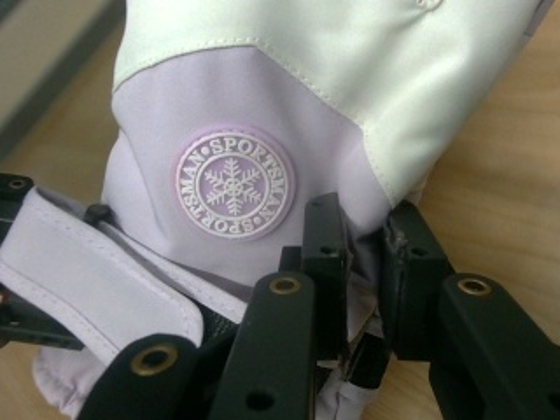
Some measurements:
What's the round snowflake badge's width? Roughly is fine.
approximately 0.03 m
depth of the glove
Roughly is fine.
approximately 0.08 m
